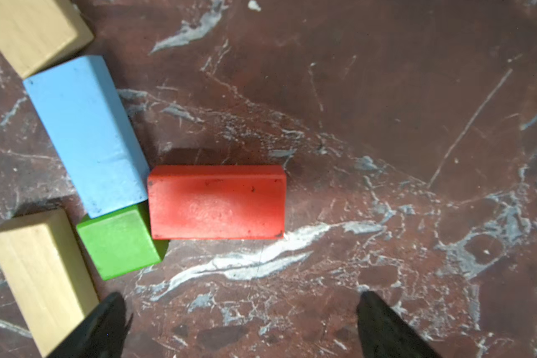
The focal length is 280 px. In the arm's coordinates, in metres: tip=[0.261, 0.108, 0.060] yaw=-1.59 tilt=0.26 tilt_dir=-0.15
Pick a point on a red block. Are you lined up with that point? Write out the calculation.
Red block: at (209, 202)
Where the gripper would land: (240, 245)
Gap right in the picture ≈ -0.013 m
Gap up in the picture ≈ 0.020 m
Picture right, in the arm's axes = (cos(yaw), sin(yaw)) = (cos(-1.59), sin(-1.59)) = (-0.019, -1.000)
Picture up, in the arm's axes = (-sin(yaw), cos(yaw)) = (1.000, -0.019)
Move = gap right · picture right + gap up · picture up = -0.013 · (-0.019, -1.000) + 0.020 · (1.000, -0.019) = (0.020, 0.013) m
New position = tip + move = (0.261, 0.108) + (0.020, 0.013) = (0.281, 0.121) m
Distance to move = √(0.020² + 0.013²) = 0.024 m
Lined up (within 0.02 m)? 0.024 ≥ 0.02, so no
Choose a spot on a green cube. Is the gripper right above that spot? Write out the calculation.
Green cube: at (123, 249)
Where the gripper would land: (240, 245)
Gap right in the picture ≈ -0.054 m
Gap up in the picture ≈ -0.002 m
Picture right, in the arm's axes = (cos(yaw), sin(yaw)) = (cos(-1.59), sin(-1.59)) = (-0.019, -1.000)
Picture up, in the arm's axes = (-sin(yaw), cos(yaw)) = (1.000, -0.019)
Move = gap right · picture right + gap up · picture up = -0.054 · (-0.019, -1.000) + (-0.002) · (1.000, -0.019) = (-0.001, 0.054) m
New position = tip + move = (0.261, 0.108) + (-0.001, 0.054) = (0.260, 0.162) m
Distance to move = √((-0.001)² + 0.054²) = 0.054 m
Lined up (within 0.02 m)? 0.054 ≥ 0.02, so no
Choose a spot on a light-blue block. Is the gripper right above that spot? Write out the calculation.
Light-blue block: at (72, 92)
Where the gripper would land: (240, 245)
Gap right in the picture ≈ -0.067 m
Gap up in the picture ≈ 0.065 m
Picture right, in the arm's axes = (cos(yaw), sin(yaw)) = (cos(-1.59), sin(-1.59)) = (-0.019, -1.000)
Picture up, in the arm's axes = (-sin(yaw), cos(yaw)) = (1.000, -0.019)
Move = gap right · picture right + gap up · picture up = -0.067 · (-0.019, -1.000) + 0.065 · (1.000, -0.019) = (0.066, 0.066) m
New position = tip + move = (0.261, 0.108) + (0.066, 0.066) = (0.327, 0.174) m
Distance to move = √(0.066² + 0.066²) = 0.093 m
Lined up (within 0.02 m)? 0.093 ≥ 0.02, so no
